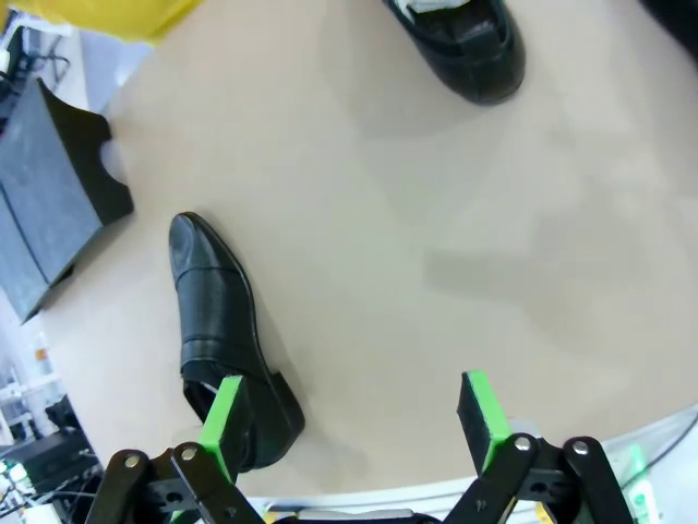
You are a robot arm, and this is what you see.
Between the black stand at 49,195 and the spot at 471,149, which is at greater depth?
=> It's the black stand at 49,195.
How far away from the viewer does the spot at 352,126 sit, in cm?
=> I'd say 33.2 centimeters.
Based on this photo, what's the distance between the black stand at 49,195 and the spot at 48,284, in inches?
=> Best guess: 6.3 inches.
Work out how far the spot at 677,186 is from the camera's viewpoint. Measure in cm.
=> Close to 23.0 centimeters.
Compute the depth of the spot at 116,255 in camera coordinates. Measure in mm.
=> Roughly 496 millimeters.
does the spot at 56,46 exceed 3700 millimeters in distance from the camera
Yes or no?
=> no
